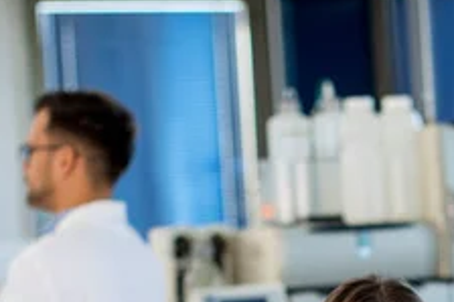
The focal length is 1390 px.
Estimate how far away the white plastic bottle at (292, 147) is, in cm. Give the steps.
Opposite edges: (286, 87), (293, 223)
True size ≈ 35.8 cm
Apparent size = √((293 − 286)² + (223 − 87)²) = 136 px
Distance from the camera = focal length × true size / apparent size = 1390 × 35.8 / 136 = 365.9 cm
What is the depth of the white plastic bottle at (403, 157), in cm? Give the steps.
Opposite edges: (399, 95), (406, 221)
True size ≈ 34.4 cm
Apparent size = √((406 − 399)² + (221 − 95)²) = 126 px
Distance from the camera = focal length × true size / apparent size = 1390 × 34.4 / 126 = 379.5 cm
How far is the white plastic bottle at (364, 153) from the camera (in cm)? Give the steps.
Opposite edges: (359, 96), (365, 225)
True size ≈ 34.3 cm
Apparent size = √((365 − 359)² + (225 − 96)²) = 129 px
Distance from the camera = focal length × true size / apparent size = 1390 × 34.3 / 129 = 369.6 cm
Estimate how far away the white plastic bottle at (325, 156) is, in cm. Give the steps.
Opposite edges: (326, 79), (325, 218)
True size ≈ 37.0 cm
Apparent size = √((326 − 325)² + (218 − 79)²) = 139 px
Distance from the camera = focal length × true size / apparent size = 1390 × 37.0 / 139 = 370.0 cm
